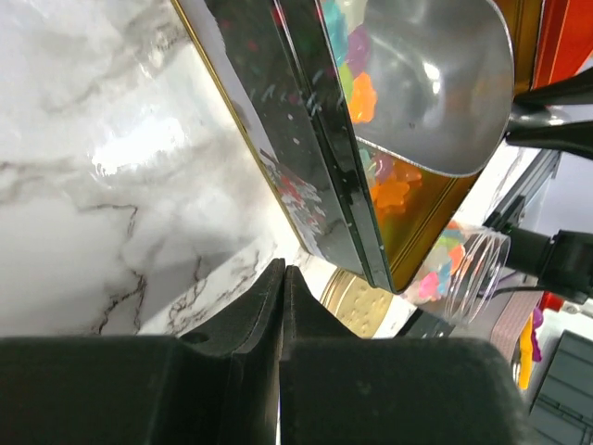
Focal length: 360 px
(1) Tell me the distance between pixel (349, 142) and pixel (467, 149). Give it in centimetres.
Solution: 10.7
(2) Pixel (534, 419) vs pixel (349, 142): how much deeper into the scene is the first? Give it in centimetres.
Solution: 203.4
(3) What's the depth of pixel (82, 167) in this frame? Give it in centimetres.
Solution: 10.5
